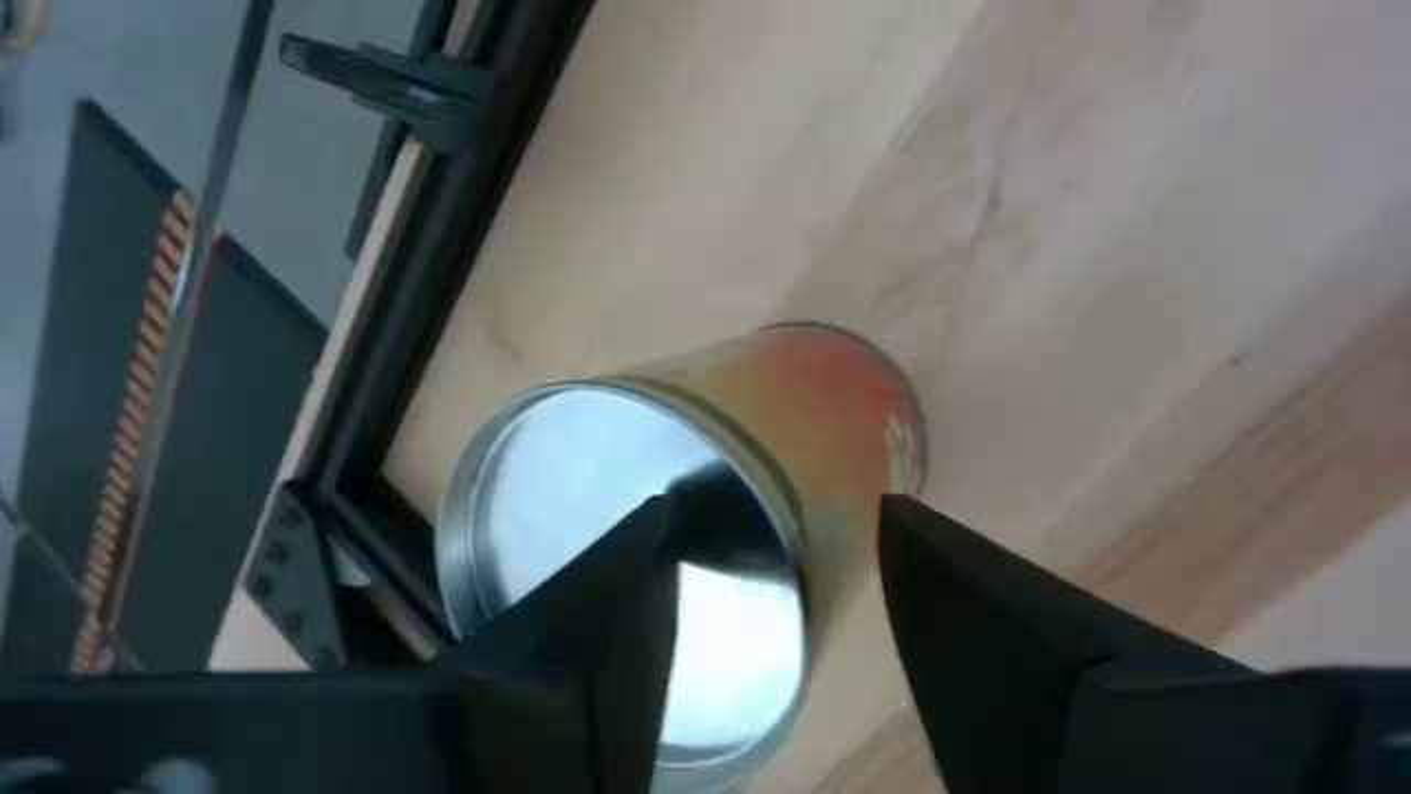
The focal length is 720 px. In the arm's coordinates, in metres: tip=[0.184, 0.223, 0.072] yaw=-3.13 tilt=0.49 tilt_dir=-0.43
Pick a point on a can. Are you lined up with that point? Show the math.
Can: pixel (735, 645)
Where the gripper would land: (778, 528)
Offset right in the picture: about -0.006 m
Offset up in the picture: about -0.019 m
Picture right, in the arm's axes = (cos(yaw), sin(yaw)) = (cos(-3.13), sin(-3.13)) = (-1.000, -0.012)
Picture up, in the arm's axes = (-sin(yaw), cos(yaw)) = (0.012, -1.000)
Move = offset right * picture right + offset up * picture up = -0.006 * (-1.000, -0.012) + (-0.019) * (0.012, -1.000) = (0.006, 0.019) m
New position = tip + move = (0.184, 0.223) + (0.006, 0.019) = (0.190, 0.242) m
Length of the move = sqrt(0.006^2 + 0.019^2) = 0.01992 m
Lined up (within 0.02 m)? 0.01992 < 0.02, so yes
